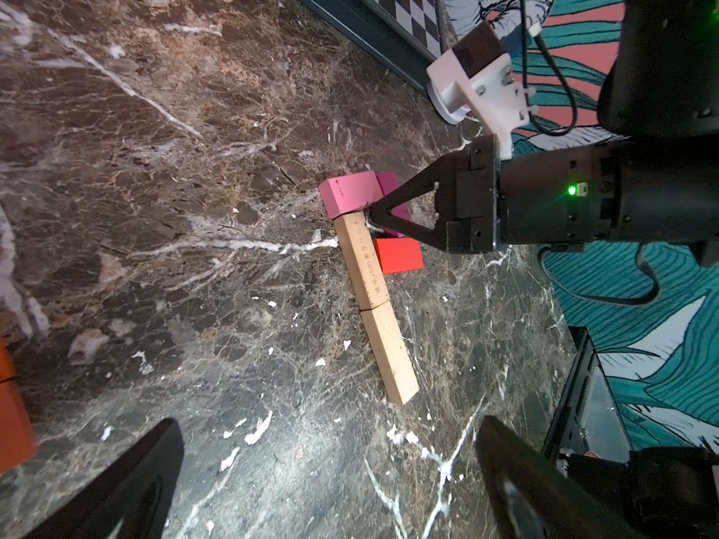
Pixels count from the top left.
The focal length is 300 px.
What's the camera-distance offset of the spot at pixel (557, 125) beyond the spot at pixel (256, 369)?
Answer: 15.0 in.
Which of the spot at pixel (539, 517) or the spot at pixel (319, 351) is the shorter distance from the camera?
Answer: The spot at pixel (539, 517).
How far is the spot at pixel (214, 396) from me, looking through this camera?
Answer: 6.6 in.
